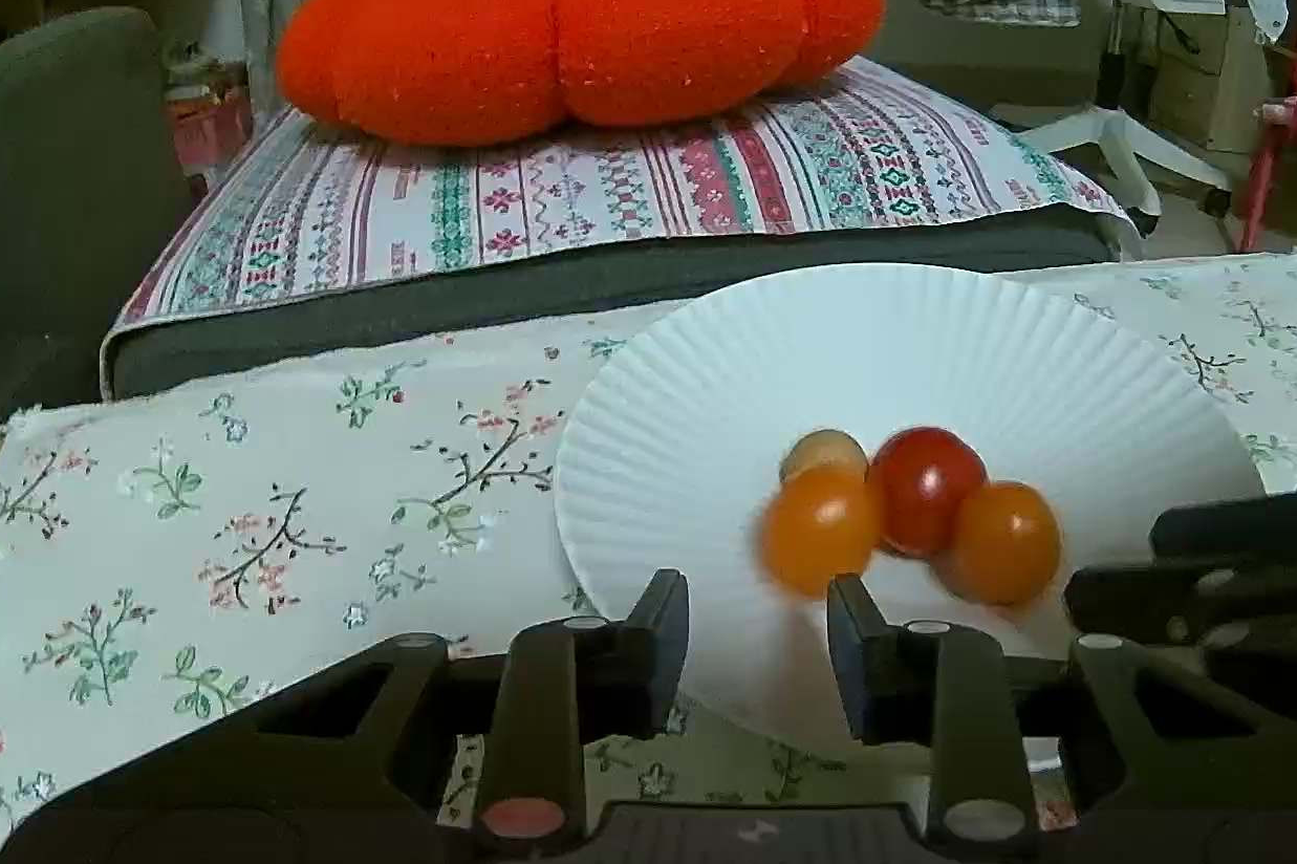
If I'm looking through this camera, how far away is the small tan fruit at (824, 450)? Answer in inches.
9.5 inches.
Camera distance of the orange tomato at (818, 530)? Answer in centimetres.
20.9 centimetres.
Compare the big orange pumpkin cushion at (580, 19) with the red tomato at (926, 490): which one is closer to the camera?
The red tomato.
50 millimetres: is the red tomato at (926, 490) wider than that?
Nope.
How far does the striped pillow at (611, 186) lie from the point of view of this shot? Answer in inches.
13.8 inches.
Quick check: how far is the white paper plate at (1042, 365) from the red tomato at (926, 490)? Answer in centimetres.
8.9 centimetres.
